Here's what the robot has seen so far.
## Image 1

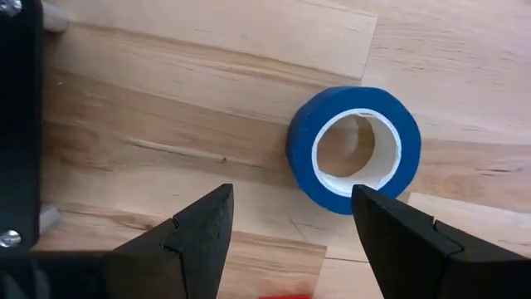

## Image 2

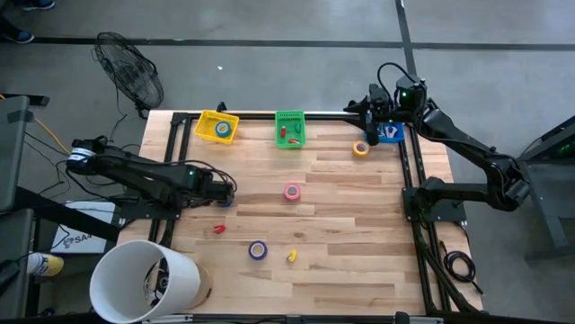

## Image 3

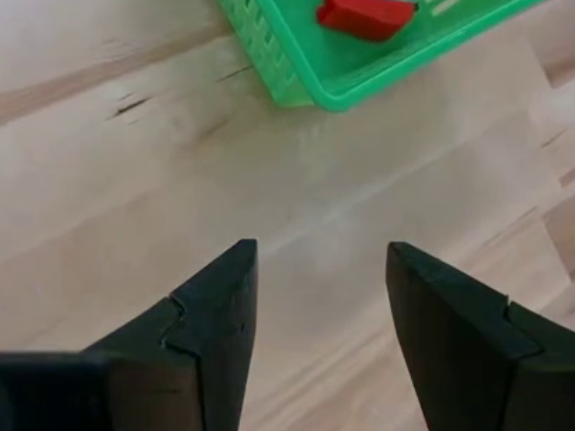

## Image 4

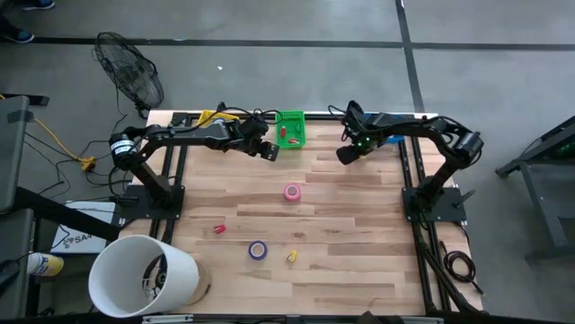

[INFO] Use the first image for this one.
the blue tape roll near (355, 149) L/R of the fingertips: right
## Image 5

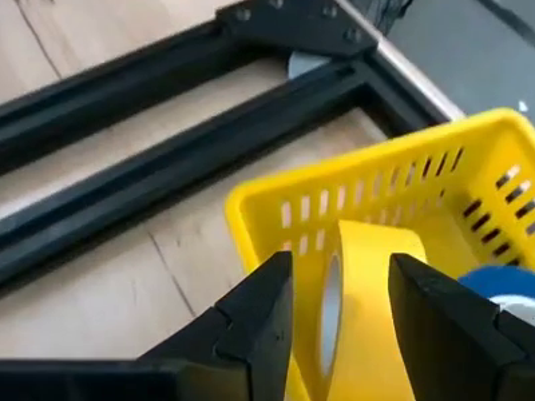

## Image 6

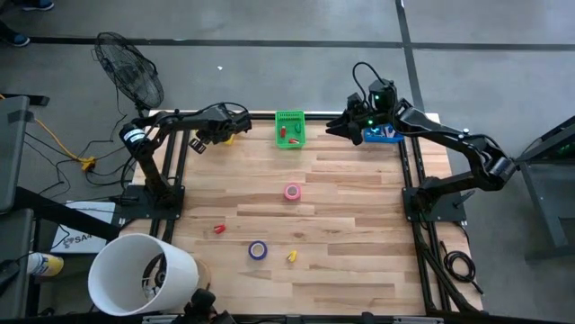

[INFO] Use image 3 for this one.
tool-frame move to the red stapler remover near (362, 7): 2 centimetres right, 6 centimetres up, 10 centimetres forward
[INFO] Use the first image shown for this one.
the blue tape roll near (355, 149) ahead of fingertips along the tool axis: 5 centimetres
